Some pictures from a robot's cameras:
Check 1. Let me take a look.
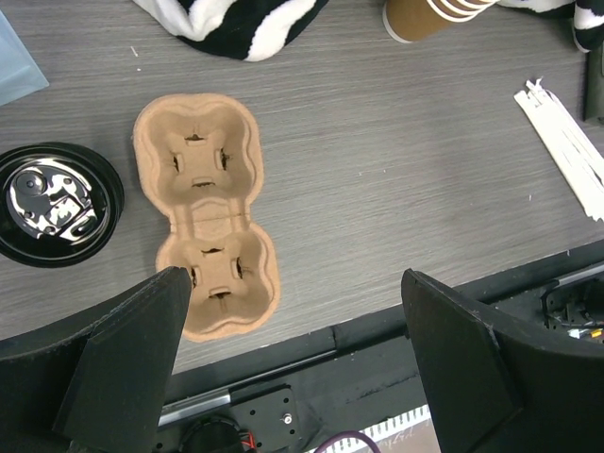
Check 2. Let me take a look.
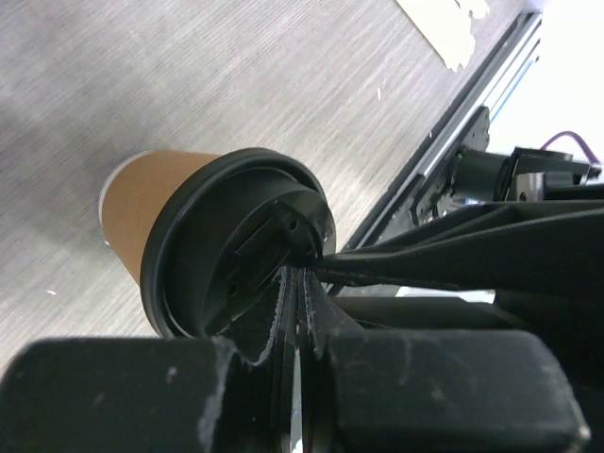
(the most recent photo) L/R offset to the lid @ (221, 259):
left by 2.3 centimeters
